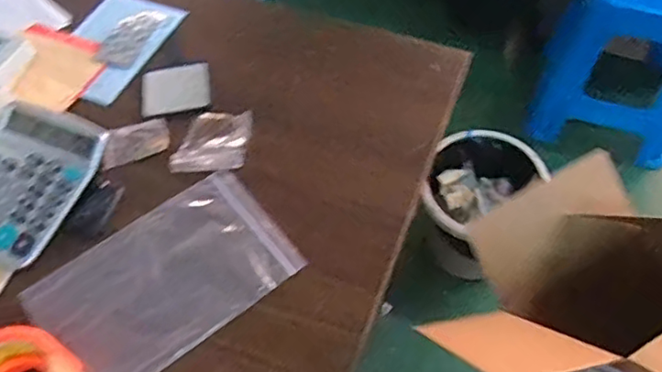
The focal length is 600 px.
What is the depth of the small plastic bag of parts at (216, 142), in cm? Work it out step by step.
Opposite edges: (170, 155), (246, 154)
Real size: about 9.5 cm
Size in pixels = sqrt((246 - 170)^2 + (155 - 154)^2) = 76 px
Depth = focal length * real size / size in pixels = 600 * 9.5 / 76 = 75.0 cm
